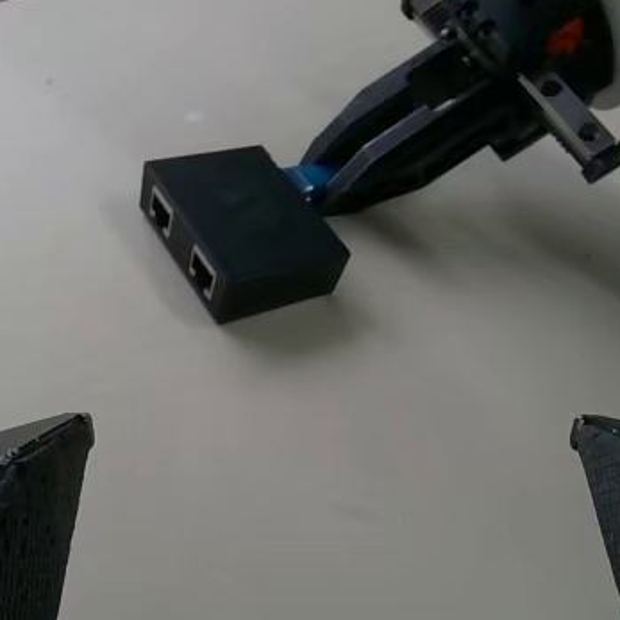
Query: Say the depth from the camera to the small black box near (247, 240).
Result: Looks like 213 millimetres.
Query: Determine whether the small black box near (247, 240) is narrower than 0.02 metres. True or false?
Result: false
